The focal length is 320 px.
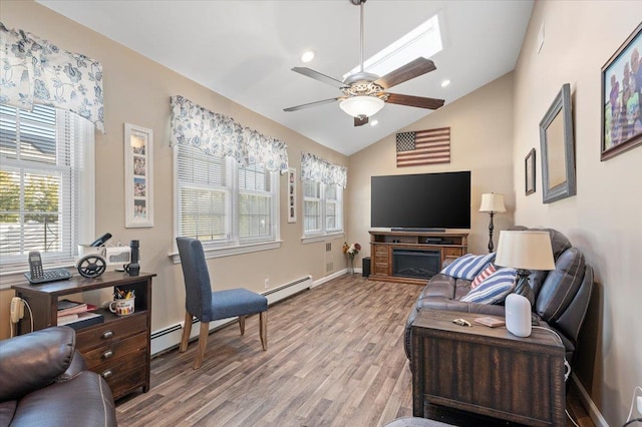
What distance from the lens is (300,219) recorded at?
507 centimetres

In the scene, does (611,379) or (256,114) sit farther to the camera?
(256,114)

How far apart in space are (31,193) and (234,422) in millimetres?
1919

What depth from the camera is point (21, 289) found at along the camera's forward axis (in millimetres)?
1814

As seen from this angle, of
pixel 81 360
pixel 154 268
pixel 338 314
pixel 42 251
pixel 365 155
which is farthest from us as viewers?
pixel 365 155

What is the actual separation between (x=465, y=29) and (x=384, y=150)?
2.89 m

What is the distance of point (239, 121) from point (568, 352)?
353cm

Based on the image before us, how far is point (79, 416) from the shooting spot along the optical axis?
104 centimetres

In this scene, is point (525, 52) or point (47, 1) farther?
point (525, 52)

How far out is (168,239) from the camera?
2.90m

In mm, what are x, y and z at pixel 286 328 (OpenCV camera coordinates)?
(-374, 1240, 3469)

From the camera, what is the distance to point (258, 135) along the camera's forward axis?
3947 mm

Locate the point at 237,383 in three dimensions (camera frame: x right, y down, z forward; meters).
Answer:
(-0.61, 1.23, 2.33)

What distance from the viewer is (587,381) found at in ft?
6.57

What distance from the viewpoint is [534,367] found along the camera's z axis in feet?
5.14

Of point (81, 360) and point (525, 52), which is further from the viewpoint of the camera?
point (525, 52)

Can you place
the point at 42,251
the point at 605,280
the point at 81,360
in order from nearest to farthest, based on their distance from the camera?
the point at 81,360
the point at 605,280
the point at 42,251

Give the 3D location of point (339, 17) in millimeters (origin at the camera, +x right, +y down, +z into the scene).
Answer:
(169, -1789, 2930)

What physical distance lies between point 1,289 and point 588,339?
11.7ft

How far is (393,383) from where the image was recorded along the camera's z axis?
2.35 metres

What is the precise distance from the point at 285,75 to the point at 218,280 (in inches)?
91.9

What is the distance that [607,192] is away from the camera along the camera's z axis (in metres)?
1.73

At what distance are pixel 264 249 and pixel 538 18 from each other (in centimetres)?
402
